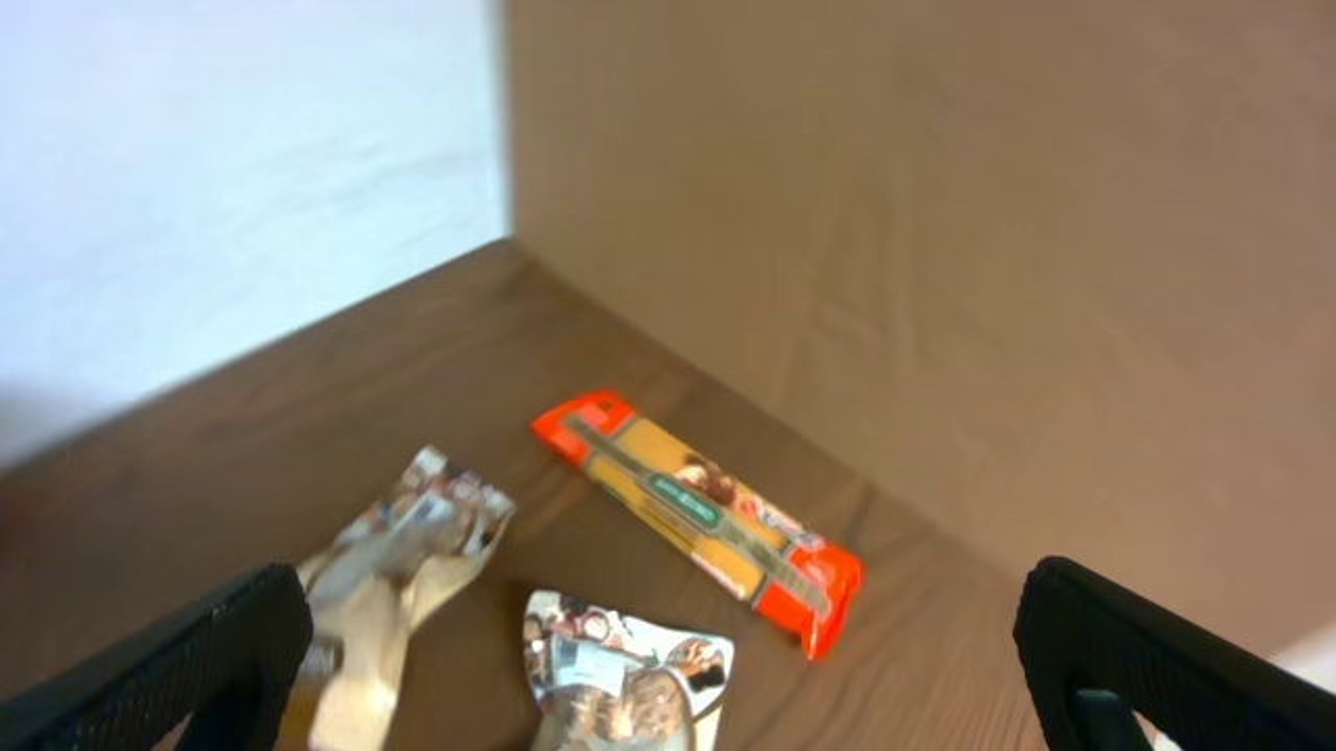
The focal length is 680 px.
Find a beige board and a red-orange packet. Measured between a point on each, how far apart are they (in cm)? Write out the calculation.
Beige board: pixel (952, 211), depth ≈ 45.8 cm
Red-orange packet: pixel (785, 572), depth ≈ 51.8 cm
Gap in the image plane ≈ 28.2 cm
Depth gap = 51.8 - 45.8 = 6.0 cm
Straight-line distance = √(gap in the image plane² + depth gap²) = √(28.2² + 6.0²) = 28.8 cm
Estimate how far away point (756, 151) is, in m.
0.543
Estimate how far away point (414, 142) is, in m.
0.690
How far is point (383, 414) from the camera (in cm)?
63.4
